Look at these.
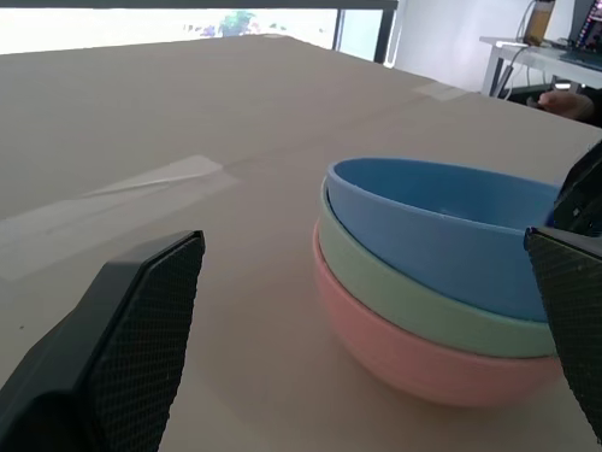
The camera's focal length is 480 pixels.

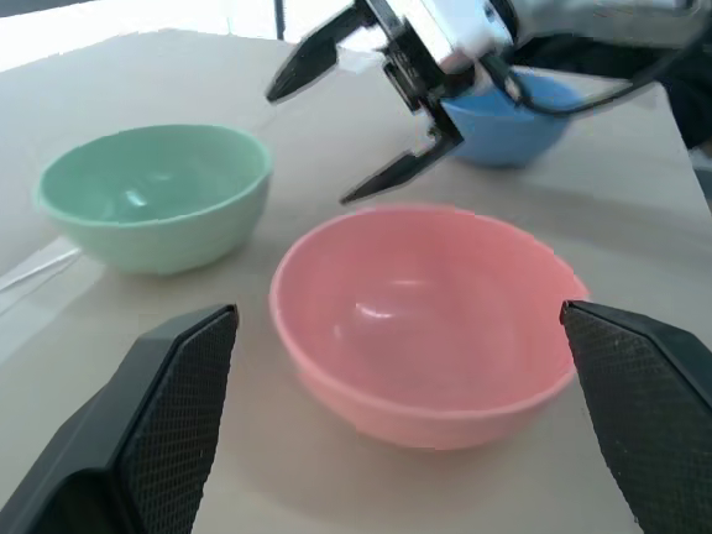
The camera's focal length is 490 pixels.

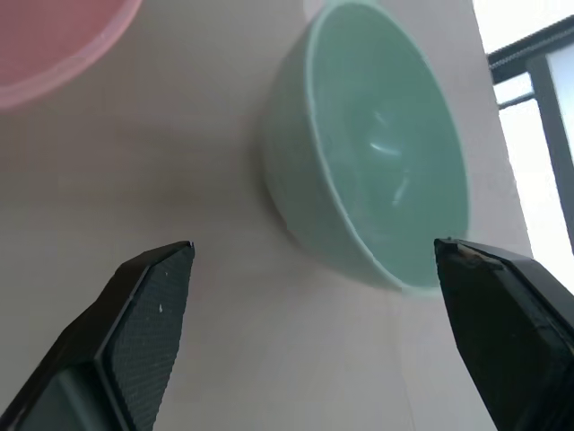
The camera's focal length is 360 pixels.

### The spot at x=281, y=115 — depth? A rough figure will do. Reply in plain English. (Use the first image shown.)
550 millimetres from the camera.

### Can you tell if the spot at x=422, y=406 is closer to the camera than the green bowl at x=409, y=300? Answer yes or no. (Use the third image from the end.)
no

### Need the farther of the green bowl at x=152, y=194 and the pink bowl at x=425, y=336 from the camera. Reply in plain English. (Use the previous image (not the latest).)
Farther: the green bowl

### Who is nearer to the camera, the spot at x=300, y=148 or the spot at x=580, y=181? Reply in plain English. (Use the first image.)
the spot at x=580, y=181

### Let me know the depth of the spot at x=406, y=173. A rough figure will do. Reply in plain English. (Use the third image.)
Maybe 229 millimetres.

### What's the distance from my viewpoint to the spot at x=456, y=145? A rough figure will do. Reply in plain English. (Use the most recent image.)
Around 221 millimetres.

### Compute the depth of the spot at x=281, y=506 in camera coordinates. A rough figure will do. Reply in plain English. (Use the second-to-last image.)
The spot at x=281, y=506 sits about 194 millimetres away.

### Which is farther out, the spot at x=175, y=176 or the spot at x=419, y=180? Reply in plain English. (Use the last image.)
I think the spot at x=419, y=180.

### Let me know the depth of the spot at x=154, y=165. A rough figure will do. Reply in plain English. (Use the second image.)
Estimated at 352 millimetres.

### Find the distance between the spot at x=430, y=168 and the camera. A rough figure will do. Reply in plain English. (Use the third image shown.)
Depth: 226 millimetres.

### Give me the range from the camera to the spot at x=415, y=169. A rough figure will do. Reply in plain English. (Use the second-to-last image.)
About 307 millimetres from the camera.

